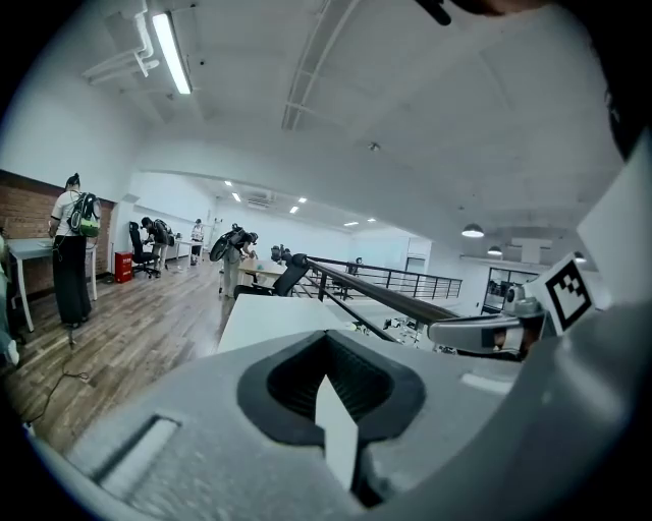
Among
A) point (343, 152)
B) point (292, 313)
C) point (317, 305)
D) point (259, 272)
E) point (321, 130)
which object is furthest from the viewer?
point (343, 152)

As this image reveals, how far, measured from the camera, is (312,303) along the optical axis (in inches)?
43.09

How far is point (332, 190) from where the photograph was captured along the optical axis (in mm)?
2991

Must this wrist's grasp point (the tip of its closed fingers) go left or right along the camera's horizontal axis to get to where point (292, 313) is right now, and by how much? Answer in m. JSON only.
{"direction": "left", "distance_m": 0.207}

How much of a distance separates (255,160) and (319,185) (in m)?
1.304

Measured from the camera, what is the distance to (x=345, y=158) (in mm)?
2888

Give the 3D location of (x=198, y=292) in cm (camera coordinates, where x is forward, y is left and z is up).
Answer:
(248.0, 253.7, -68.1)

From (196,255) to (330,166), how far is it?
195.78 inches

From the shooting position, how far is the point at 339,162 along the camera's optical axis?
287.9 centimetres

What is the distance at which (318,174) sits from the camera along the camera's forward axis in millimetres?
2814

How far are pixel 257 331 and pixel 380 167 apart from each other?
3.807 m

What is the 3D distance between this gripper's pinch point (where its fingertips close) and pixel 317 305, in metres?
0.997

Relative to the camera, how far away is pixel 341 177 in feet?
9.759

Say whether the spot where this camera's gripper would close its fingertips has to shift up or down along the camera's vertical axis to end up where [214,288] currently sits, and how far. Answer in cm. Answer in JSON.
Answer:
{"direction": "down", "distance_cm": 62.9}

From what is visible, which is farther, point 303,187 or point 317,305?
point 303,187

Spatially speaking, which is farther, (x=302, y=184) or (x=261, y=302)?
(x=302, y=184)

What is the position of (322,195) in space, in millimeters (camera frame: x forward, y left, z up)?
(2945, 84, 1253)

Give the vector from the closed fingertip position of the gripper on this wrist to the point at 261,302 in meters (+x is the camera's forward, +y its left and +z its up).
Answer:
(0.815, 0.428, -0.234)

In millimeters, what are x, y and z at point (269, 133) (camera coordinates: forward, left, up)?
(2334, 1079, 2360)

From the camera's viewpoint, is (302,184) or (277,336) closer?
(277,336)

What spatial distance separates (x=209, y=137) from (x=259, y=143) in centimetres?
97.8

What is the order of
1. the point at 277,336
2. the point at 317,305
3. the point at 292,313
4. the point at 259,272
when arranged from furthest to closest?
1. the point at 259,272
2. the point at 317,305
3. the point at 292,313
4. the point at 277,336

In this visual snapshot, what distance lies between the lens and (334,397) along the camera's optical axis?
0.342 m

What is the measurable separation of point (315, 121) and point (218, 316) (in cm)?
369.7

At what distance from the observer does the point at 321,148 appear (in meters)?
2.701

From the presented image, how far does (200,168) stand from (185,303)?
7.692ft

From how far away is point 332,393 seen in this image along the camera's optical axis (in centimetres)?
35.7
